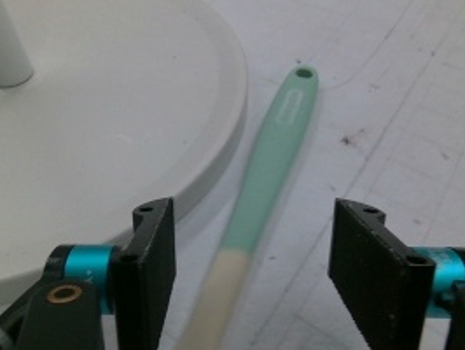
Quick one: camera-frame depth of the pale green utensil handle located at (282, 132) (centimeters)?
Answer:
about 16 cm
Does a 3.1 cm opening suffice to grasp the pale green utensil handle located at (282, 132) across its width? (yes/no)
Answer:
yes
